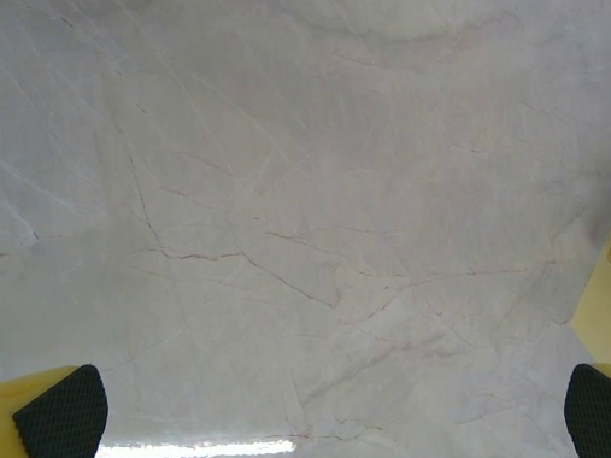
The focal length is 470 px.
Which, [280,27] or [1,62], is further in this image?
[280,27]

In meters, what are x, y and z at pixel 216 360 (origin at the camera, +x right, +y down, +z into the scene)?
(-0.040, 0.059, 0.218)

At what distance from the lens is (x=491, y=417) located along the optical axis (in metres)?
0.330

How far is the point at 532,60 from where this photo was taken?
32.9cm

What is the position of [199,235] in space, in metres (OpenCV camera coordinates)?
(-0.046, 0.003, 0.209)

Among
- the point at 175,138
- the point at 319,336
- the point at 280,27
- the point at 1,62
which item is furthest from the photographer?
the point at 319,336

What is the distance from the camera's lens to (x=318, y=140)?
0.781 ft

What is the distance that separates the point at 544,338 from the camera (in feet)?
1.178

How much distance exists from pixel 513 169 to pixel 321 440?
0.719 feet

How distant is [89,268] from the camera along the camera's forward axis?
0.614 feet

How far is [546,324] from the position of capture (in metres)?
0.360

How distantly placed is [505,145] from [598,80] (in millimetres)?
142

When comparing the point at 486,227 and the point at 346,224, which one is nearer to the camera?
the point at 346,224

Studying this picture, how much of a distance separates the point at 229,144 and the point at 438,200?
13.8cm

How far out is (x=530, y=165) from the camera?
33.5 cm

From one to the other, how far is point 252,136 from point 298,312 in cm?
8.9

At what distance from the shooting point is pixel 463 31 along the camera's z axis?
0.289 meters

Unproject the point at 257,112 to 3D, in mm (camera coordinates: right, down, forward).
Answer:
(-22, -54, 219)

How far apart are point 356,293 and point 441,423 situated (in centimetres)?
11.6

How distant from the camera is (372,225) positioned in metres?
0.261

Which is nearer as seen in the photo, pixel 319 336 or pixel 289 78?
pixel 289 78

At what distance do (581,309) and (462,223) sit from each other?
173 millimetres

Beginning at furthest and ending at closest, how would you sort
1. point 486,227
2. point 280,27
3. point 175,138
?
point 486,227
point 280,27
point 175,138
